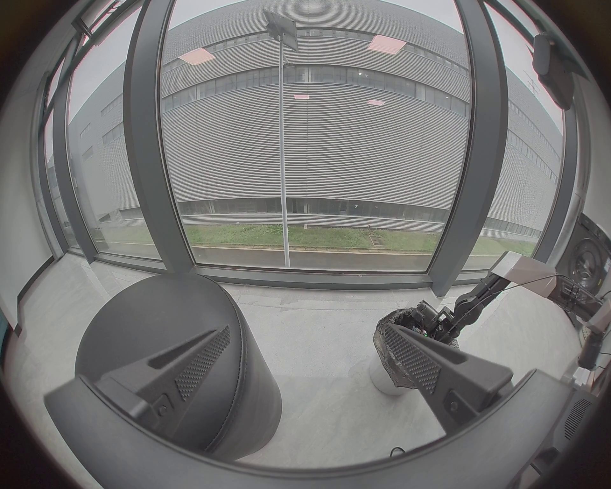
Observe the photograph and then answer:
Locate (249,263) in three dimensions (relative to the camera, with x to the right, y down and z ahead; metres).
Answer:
(-0.311, 0.095, 0.868)

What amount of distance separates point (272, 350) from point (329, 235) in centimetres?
54.5

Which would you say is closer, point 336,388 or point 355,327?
point 336,388

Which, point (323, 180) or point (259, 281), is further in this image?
point (259, 281)

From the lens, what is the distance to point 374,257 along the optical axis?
2.678 feet

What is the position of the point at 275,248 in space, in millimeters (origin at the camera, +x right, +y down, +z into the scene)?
(-155, 14, 815)

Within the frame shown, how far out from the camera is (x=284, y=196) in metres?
0.679

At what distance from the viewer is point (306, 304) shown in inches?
29.03

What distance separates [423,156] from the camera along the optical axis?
1.811ft

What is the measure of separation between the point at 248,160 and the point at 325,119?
0.343m

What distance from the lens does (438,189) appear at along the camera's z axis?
61.6 cm

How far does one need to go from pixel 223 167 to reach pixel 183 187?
252 millimetres

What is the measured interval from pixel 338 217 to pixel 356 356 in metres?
0.571

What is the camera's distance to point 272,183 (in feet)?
2.141

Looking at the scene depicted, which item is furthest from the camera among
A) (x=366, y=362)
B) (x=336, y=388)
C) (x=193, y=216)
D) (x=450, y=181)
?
(x=193, y=216)

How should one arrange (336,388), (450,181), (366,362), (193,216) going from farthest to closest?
(193,216)
(450,181)
(366,362)
(336,388)

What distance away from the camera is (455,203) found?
2.058 feet

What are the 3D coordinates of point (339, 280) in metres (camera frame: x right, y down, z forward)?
(0.167, 0.174, 0.817)

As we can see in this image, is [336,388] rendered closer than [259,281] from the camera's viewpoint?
Yes

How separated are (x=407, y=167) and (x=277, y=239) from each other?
670mm

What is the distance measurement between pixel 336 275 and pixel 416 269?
0.481m

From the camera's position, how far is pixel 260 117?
518 mm

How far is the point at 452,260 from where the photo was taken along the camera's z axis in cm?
65.0
